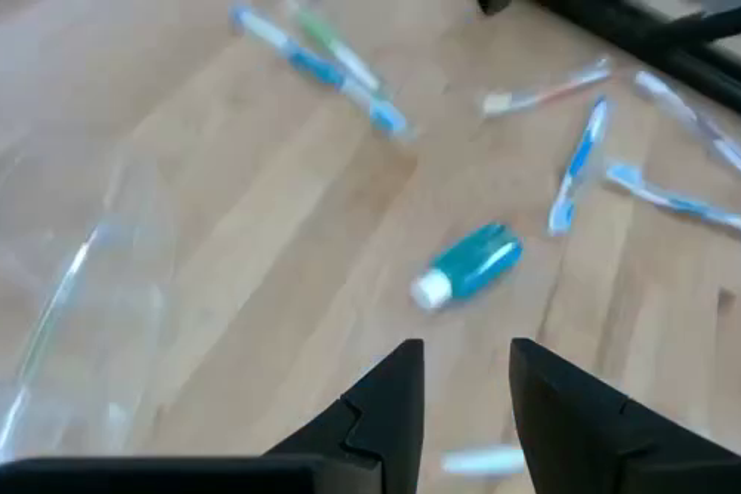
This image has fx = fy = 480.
- the toothbrush at 626,176 horizontal offset from tool tip (millimeters; positive means right): +178
- the white cap at 432,289 ahead of fingertips along the gripper's axis (millimeters): 204
- fingertips to the toothbrush at 626,176 along approach axis (millimeters): 347
